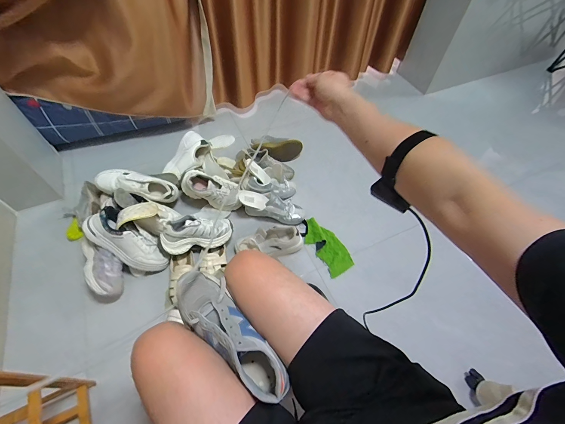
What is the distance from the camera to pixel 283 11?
1.371m

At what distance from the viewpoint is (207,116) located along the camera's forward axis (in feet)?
4.902

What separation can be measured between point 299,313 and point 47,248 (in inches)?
42.94

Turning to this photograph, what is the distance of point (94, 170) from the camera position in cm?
137.9

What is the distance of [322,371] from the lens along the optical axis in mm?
473

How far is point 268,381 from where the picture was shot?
0.526m

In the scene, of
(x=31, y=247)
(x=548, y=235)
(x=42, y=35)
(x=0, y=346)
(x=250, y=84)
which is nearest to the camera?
(x=548, y=235)

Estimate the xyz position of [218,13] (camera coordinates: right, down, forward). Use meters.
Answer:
(-0.279, -0.860, 1.213)

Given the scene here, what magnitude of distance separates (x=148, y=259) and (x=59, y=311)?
1.143ft

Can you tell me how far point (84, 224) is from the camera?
3.076 feet

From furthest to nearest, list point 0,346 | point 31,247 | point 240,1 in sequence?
1. point 240,1
2. point 31,247
3. point 0,346

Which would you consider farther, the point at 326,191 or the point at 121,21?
the point at 326,191

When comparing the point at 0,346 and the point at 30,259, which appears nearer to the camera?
the point at 0,346

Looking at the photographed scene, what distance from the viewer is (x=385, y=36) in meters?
1.729

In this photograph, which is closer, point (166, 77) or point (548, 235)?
point (548, 235)

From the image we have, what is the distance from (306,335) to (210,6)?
1.346m

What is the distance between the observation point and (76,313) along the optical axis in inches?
38.67

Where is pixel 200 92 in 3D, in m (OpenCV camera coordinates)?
(-0.393, -0.573, 1.344)

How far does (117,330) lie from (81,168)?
33.38 inches

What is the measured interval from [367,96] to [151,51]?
1.423 m

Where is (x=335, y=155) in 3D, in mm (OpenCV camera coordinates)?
(247, -265, 1313)

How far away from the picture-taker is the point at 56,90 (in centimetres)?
113.2

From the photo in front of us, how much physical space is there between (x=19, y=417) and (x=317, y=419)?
0.672m
